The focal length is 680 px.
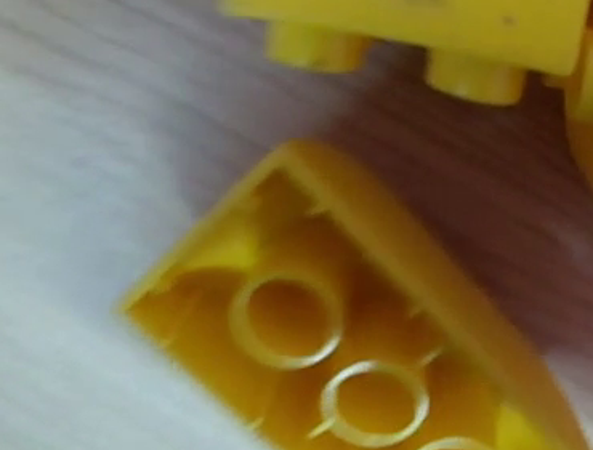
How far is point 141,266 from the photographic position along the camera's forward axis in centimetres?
10.7

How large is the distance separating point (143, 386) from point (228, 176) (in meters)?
0.045

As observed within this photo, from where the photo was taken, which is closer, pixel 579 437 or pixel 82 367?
pixel 579 437

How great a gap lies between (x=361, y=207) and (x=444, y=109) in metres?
0.021

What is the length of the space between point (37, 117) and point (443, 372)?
0.235 ft

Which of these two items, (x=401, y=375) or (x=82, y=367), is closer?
(x=401, y=375)

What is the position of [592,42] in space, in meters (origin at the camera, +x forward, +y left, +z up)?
(0.054, -0.026, 0.016)

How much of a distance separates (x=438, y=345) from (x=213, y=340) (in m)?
0.028

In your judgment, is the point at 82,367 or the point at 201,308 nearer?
the point at 201,308

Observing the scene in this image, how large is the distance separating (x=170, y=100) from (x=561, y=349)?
0.070 metres

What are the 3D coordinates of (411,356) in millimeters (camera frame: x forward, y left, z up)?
(81, -14, -16)

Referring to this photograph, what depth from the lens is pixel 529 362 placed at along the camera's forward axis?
0.090 m

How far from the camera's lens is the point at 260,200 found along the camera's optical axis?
76 mm

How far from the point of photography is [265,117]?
3.67 inches

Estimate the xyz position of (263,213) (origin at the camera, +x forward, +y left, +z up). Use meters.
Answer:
(0.078, 0.004, 0.001)

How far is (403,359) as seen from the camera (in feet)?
0.264

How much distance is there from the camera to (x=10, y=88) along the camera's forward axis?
3.91 inches

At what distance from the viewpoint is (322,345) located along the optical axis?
0.081 metres

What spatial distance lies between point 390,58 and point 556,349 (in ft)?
0.169

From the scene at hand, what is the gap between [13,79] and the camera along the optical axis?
98 mm

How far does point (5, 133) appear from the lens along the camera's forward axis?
10.2cm
